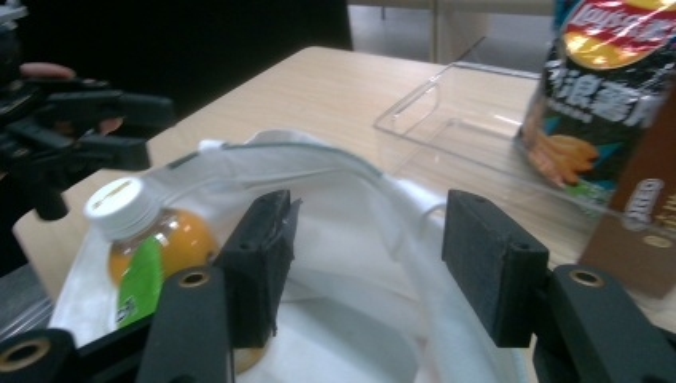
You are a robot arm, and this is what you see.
Relative to the camera, is pixel (562, 83) farther off than pixel (259, 29)?
A: No
B: Yes
A

Which one is deeper in the image, pixel (187, 233) or pixel (636, 139)?
A: pixel (187, 233)
B: pixel (636, 139)
B

Tell me how far into the scene pixel (308, 56) sits, measured from the camera.
A: 69 cm
B: 121 cm
A

Tell which is farther away: pixel (276, 40) or pixel (600, 112).
A: pixel (276, 40)
B: pixel (600, 112)
A

Straight-line distance, pixel (187, 233) to pixel (259, 29)?
A: 318 cm
B: 145 cm
C: 30 cm
D: 66 cm
B

